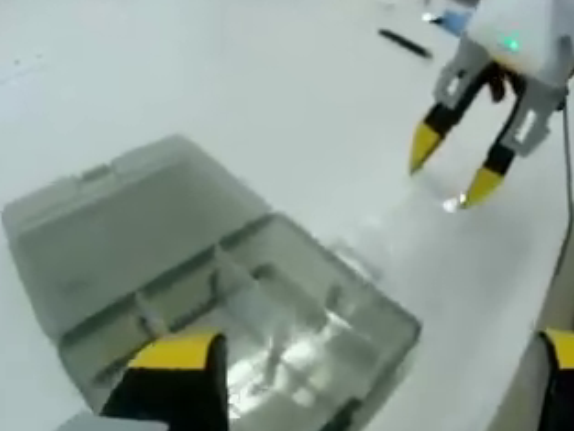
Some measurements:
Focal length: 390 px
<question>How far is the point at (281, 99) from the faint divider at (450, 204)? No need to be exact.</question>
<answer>Close to 22 centimetres.</answer>
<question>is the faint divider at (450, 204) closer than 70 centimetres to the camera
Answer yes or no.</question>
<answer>yes</answer>
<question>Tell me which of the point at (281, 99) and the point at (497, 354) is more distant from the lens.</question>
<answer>The point at (281, 99) is further away.</answer>
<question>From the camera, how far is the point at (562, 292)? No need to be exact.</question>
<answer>Roughly 137 centimetres.</answer>
